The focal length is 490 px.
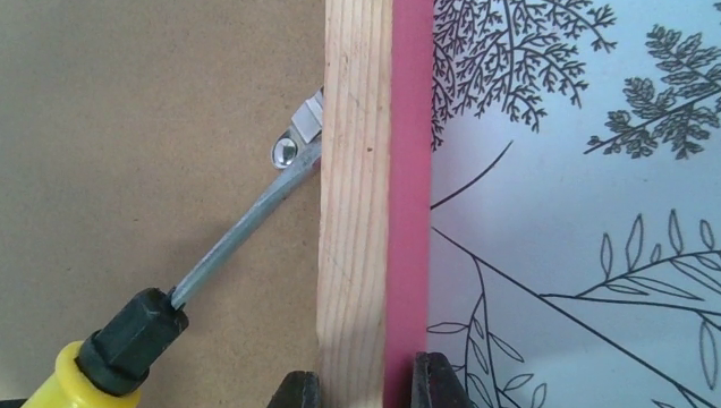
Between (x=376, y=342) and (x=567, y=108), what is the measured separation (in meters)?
0.054

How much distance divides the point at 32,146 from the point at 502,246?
6.31 inches

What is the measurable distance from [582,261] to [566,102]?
2.8 cm

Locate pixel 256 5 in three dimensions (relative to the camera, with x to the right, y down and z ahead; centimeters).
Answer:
(-2.5, -4.7, 11.6)

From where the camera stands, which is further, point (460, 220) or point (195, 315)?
point (195, 315)

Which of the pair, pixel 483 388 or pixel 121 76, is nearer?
pixel 483 388

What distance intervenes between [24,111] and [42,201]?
0.036 metres

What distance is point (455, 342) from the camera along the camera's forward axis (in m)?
0.097

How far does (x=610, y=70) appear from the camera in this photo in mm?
87

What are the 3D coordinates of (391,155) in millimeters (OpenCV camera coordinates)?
(5, -8, 86)

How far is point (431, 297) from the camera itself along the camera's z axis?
0.328 feet

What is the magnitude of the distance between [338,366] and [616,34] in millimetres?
75

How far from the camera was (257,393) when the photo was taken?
0.352 ft

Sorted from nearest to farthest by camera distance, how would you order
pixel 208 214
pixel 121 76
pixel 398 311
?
pixel 398 311 < pixel 208 214 < pixel 121 76

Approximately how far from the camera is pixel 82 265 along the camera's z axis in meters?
0.144

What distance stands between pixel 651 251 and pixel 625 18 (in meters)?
0.040

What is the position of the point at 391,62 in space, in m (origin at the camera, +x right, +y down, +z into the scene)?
(0.005, -0.025, 0.088)

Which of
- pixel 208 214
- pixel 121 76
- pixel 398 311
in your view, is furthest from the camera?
pixel 121 76

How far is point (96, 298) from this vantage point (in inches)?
5.47

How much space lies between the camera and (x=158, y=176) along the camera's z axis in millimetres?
128

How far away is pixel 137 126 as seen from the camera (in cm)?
13.4

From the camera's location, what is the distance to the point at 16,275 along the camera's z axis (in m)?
0.163

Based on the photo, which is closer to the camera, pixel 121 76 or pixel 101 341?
pixel 101 341
